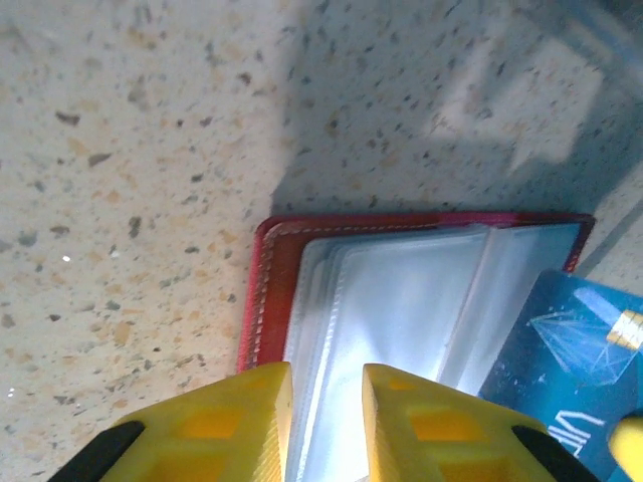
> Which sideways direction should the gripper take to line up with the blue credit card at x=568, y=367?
Right.
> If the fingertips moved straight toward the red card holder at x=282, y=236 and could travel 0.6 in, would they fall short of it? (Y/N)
Y.
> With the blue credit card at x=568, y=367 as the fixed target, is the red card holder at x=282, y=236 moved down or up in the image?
Down.
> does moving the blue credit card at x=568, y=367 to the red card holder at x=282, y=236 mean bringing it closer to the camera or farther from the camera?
Closer.
